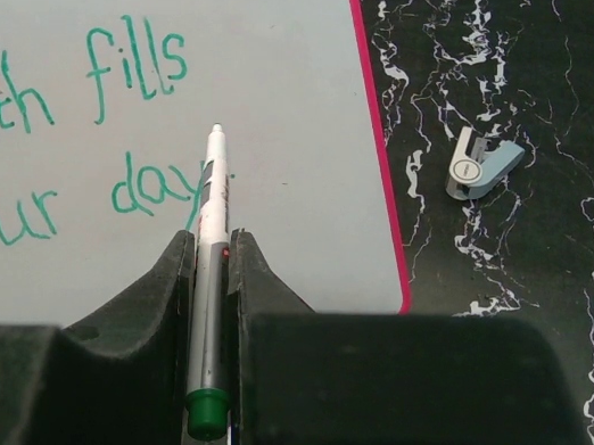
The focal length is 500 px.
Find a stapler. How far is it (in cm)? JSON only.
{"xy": [479, 166], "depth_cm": 40.5}
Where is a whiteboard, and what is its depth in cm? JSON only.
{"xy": [33, 82], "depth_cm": 31.0}
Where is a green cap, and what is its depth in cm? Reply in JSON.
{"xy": [201, 405], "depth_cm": 8.6}
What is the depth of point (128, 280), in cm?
35.0
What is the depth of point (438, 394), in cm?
3.1
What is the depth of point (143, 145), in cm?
31.7
